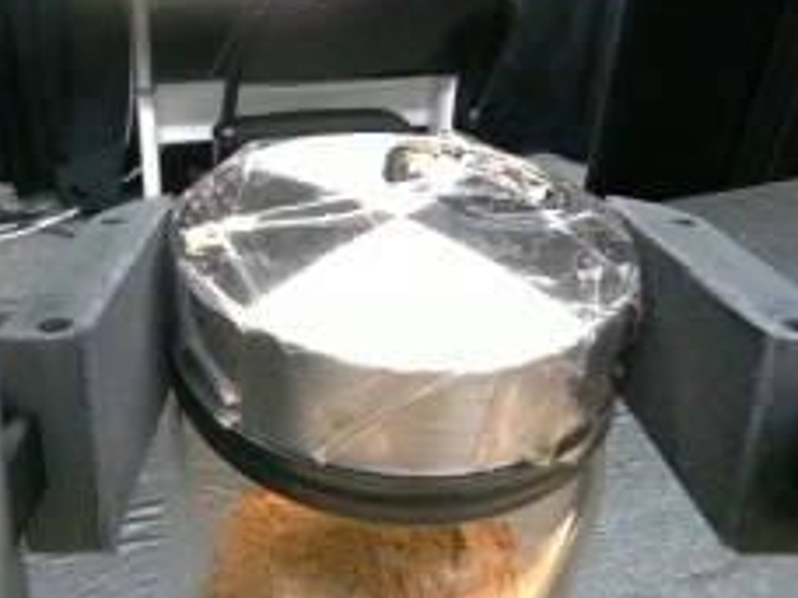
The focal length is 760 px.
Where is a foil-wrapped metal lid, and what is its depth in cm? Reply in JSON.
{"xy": [411, 281], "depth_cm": 8.2}
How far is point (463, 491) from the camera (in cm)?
7.5
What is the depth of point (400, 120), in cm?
150.2
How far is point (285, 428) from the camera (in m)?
0.076
